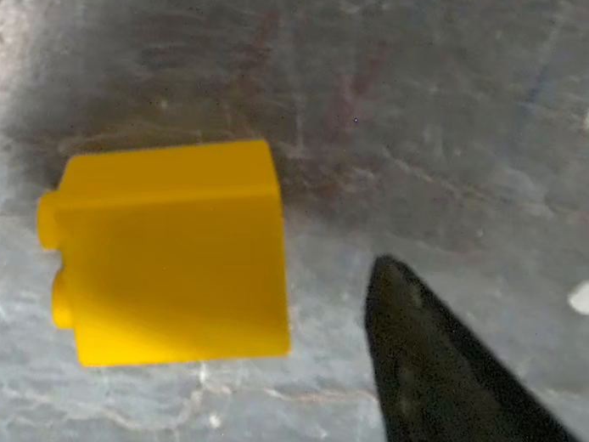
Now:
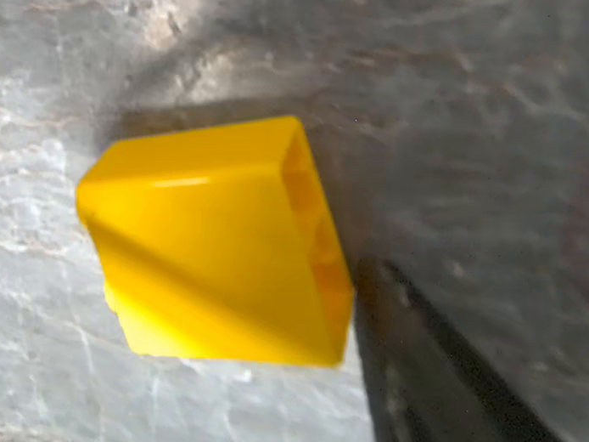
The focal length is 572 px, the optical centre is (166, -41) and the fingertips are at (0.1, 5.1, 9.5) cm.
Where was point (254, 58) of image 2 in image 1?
out of view
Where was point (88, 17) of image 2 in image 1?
out of view
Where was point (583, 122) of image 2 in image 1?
out of view
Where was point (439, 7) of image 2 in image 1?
out of view
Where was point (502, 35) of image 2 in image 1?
out of view
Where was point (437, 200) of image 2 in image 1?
[157, 43]
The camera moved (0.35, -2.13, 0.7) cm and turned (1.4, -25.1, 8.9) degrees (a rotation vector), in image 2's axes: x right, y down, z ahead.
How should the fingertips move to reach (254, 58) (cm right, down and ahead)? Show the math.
Same point in image 1: out of view, so can't triangulate
Depth by eye ≈ 9.6 cm
Right of the camera ≈ 1.5 cm
Down from the camera ≈ 1.5 cm
From the fingertips = (right, down, depth) − fingertips = (1.5, 1.5, 9.6) − (0.1, 5.1, 9.5) = (1.4, -3.6, 0.1) cm
Between the fingers? no
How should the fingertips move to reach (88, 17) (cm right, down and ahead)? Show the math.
Same point in image 1: out of view, so can't triangulate
Depth by eye ≈ 10.9 cm
Right of the camera = (x − centre x) × depth / focal length = (88 − 166) × 10.9 / 572 = -1.5 cm
Down from the camera = (y − centre y) × depth / focal length = (17 − (-41)) × 10.9 / 572 = 1.1 cm
From the fingertips = (right, down, depth) − fingertips = (-1.5, 1.1, 10.9) − (0.1, 5.1, 9.5) = (-1.6, -4.0, 1.4) cm
Between the fingers? no
